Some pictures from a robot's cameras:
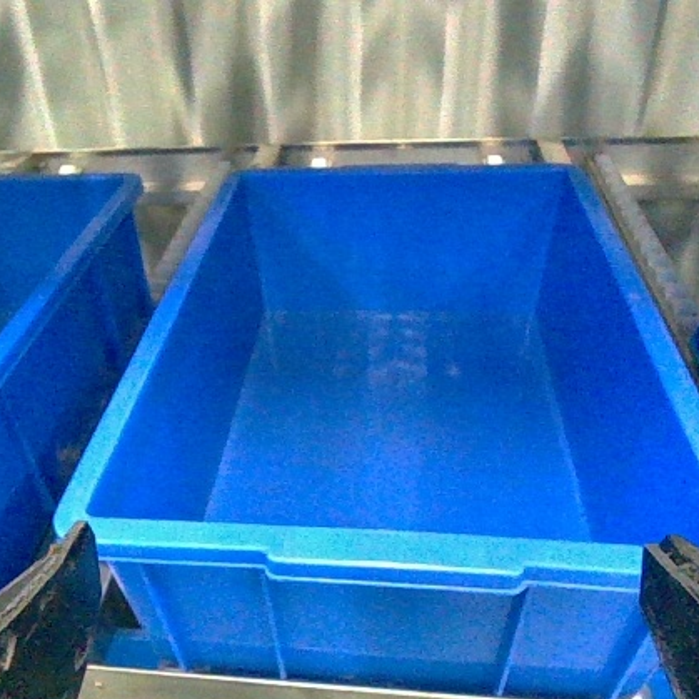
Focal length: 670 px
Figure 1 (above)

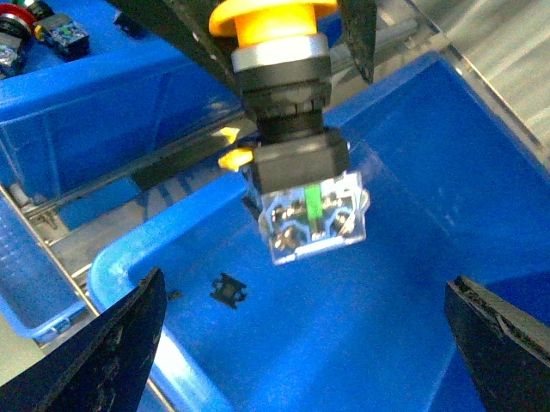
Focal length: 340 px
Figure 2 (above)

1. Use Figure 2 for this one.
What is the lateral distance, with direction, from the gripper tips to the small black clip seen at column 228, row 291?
58 mm left
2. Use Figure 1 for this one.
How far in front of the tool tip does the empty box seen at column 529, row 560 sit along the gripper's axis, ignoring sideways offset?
About 155 mm
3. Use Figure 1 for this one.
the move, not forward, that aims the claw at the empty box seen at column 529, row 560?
92 mm right, 144 mm down
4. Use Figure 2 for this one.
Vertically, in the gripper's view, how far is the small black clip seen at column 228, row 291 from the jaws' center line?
182 mm down
